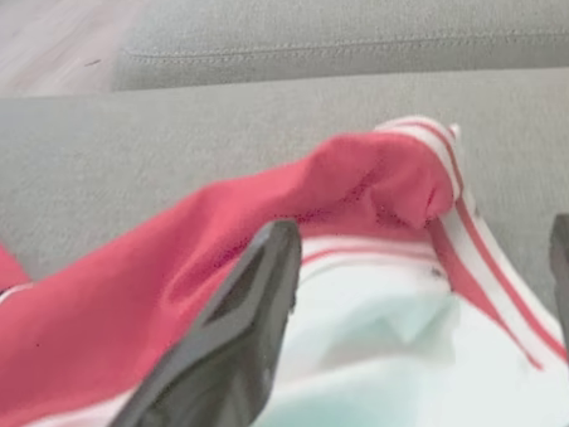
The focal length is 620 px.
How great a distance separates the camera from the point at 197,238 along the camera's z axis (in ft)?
0.65

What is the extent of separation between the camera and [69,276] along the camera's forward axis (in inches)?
7.34

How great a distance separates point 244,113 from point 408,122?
0.516ft

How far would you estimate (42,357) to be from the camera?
0.18 meters

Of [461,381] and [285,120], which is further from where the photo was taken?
[285,120]

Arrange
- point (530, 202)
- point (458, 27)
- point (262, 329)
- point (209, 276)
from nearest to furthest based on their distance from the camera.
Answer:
1. point (262, 329)
2. point (209, 276)
3. point (530, 202)
4. point (458, 27)

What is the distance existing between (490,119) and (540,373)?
0.17 meters

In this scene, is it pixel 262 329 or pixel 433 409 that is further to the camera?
pixel 433 409

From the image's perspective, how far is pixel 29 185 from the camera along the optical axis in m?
0.32

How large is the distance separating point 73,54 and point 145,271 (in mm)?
1456

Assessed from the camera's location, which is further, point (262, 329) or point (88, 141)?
point (88, 141)

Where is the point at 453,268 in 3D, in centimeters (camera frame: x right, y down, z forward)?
(5.8, 1.9, 20.8)

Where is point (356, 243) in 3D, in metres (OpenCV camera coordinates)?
(0.023, 0.010, 0.197)

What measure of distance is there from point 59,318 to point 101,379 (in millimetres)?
21

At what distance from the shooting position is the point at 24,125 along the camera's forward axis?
380mm

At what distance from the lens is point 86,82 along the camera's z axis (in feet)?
4.58

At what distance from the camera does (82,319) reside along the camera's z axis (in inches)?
7.12

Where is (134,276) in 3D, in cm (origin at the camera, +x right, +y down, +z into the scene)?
(-4.1, 1.8, 18.7)

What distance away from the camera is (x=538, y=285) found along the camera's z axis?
0.20 meters

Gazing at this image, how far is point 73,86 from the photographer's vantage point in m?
1.38

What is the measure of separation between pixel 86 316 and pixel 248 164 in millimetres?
132

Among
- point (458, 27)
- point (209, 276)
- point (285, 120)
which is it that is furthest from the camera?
point (458, 27)

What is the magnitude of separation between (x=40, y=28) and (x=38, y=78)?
32.8 cm
